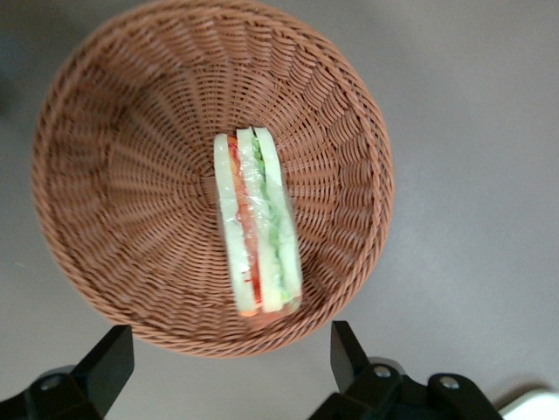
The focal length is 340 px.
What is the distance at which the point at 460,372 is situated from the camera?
36.9 cm

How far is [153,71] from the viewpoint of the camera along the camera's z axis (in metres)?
0.28

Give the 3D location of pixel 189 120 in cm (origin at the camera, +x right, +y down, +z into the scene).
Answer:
(-8.3, -8.4, 30.1)

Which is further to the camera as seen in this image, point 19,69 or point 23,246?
point 23,246

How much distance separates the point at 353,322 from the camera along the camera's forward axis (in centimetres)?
35.8

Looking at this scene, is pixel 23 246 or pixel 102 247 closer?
pixel 102 247

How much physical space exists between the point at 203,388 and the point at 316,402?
12.9 centimetres

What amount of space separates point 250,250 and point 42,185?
0.19 m

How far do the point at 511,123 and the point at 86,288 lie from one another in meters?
0.41

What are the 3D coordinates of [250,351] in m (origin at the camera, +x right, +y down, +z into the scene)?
(-0.028, 0.121, 0.300)

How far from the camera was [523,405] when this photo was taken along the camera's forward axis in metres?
0.37

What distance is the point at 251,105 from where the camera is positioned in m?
0.29

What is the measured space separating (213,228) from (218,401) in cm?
20.6

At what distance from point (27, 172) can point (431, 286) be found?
0.42 metres

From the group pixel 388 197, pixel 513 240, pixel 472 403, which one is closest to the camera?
pixel 472 403

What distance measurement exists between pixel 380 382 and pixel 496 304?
31.9 cm

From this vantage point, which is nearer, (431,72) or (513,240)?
(431,72)

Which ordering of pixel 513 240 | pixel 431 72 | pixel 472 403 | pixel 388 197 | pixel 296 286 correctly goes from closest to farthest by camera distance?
pixel 472 403
pixel 296 286
pixel 388 197
pixel 431 72
pixel 513 240

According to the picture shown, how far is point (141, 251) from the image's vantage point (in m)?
0.33

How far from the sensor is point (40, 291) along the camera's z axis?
1.166 ft

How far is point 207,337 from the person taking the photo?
1.009ft

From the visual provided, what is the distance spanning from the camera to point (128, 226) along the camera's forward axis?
0.32 m

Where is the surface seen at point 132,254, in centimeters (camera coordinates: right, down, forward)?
(-14.6, 3.9, 33.0)
